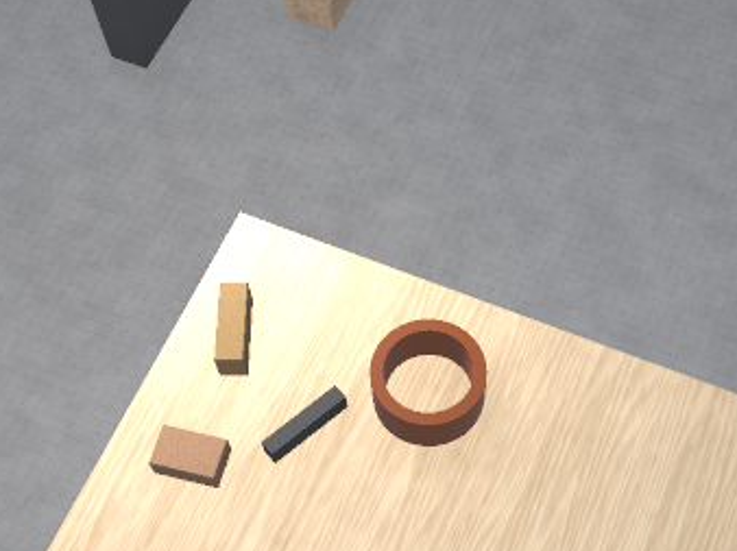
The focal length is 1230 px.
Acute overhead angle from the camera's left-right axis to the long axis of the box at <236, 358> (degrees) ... 89
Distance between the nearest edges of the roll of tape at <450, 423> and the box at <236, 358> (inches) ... 4
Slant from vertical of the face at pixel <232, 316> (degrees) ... 89
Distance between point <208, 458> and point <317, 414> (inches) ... 4
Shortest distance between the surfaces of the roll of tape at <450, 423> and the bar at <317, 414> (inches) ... 1
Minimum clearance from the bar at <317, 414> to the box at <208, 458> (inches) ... 1
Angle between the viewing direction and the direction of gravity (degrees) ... 30
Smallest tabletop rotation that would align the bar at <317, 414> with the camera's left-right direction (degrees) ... 40
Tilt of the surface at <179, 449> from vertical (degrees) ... 90
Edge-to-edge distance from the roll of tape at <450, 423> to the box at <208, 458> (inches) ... 5
